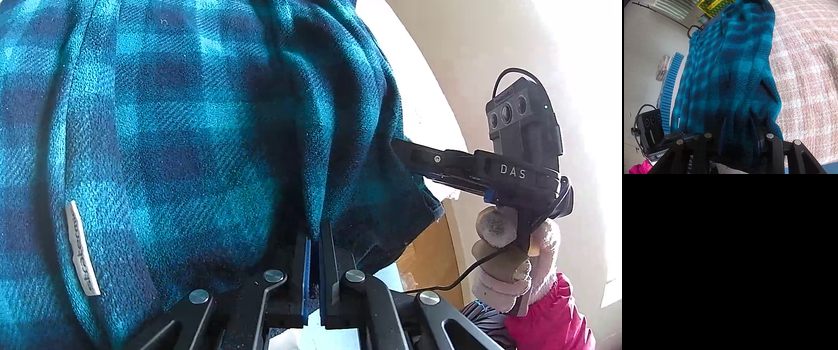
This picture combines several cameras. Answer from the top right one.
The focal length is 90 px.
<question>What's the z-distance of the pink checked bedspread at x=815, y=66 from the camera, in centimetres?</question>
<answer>~9 cm.</answer>
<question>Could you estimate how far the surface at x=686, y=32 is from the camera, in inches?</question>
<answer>~56 in.</answer>
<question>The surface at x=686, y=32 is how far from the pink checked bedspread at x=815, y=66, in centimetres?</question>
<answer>~192 cm.</answer>
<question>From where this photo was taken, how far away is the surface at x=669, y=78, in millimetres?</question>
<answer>~1622 mm.</answer>
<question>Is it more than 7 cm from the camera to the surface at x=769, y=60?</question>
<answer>Yes.</answer>
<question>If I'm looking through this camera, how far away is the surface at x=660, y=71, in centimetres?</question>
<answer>~177 cm.</answer>
